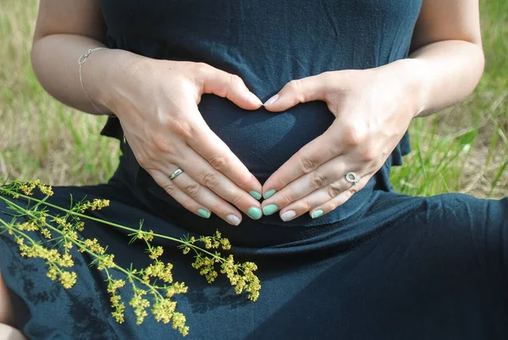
distance from camera to the silver chain bracelet located at <80, 64> - 82.5 cm
